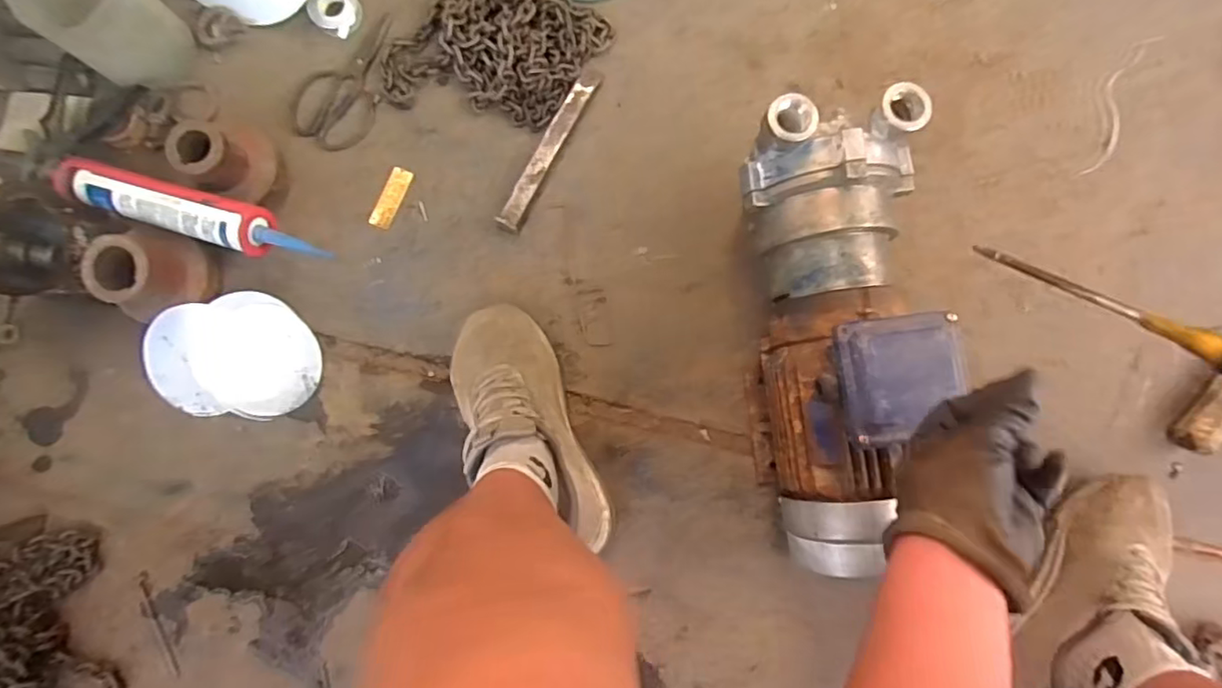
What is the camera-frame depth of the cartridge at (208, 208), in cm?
67.6
